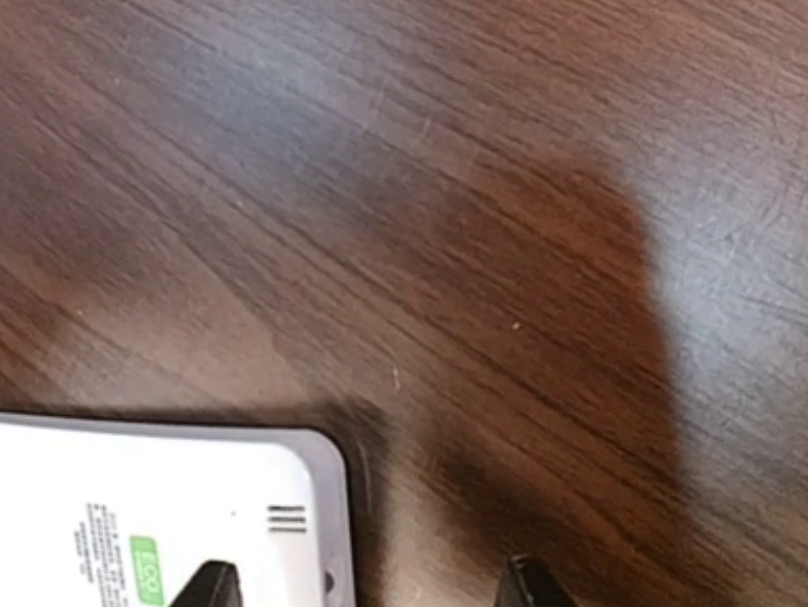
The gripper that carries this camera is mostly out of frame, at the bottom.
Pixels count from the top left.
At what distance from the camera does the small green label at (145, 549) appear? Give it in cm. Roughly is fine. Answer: It's about 12 cm away.
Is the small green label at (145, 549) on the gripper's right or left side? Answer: Left, judging by the image.
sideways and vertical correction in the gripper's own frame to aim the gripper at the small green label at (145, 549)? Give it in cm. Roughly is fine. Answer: It's 4 cm to the left and 2 cm down.
